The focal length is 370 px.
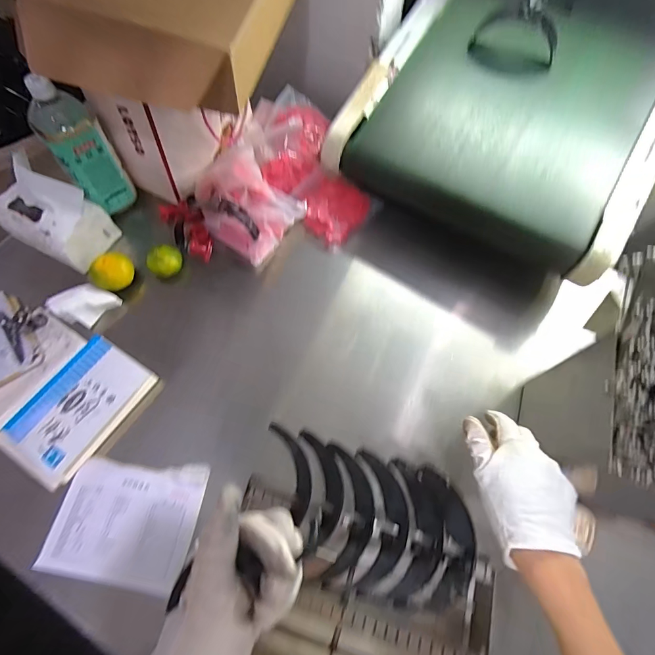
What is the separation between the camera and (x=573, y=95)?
2.073ft

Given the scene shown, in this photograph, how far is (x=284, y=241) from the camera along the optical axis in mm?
680

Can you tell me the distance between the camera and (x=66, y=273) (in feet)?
2.692

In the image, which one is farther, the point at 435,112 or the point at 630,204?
the point at 435,112

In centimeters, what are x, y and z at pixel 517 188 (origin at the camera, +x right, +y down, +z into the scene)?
(29.8, -21.8, 58.7)

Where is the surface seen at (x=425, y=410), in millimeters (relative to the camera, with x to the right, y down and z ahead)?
(150, 127, 573)

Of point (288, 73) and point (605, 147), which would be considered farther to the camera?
point (288, 73)

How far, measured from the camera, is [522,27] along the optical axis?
642 millimetres

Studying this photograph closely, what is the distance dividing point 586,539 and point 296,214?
63.6 cm

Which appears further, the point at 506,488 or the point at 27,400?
the point at 27,400

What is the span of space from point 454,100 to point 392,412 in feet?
1.766

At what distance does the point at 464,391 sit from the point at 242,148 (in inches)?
22.14

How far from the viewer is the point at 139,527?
48.4cm

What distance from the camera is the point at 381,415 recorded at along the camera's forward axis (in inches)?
22.18

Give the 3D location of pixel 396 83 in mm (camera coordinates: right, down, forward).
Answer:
(119, -425, 650)

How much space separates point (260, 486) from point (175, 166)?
524 mm

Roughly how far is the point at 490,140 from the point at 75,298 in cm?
70.1

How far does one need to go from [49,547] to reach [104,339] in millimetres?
273

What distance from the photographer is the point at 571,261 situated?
0.565 meters

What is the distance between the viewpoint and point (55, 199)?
532 mm

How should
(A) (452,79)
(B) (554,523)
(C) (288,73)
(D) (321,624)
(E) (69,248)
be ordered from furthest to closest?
(C) (288,73) → (A) (452,79) → (E) (69,248) → (D) (321,624) → (B) (554,523)

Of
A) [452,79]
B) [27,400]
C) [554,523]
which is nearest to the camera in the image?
[554,523]

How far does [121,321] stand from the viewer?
1.996ft
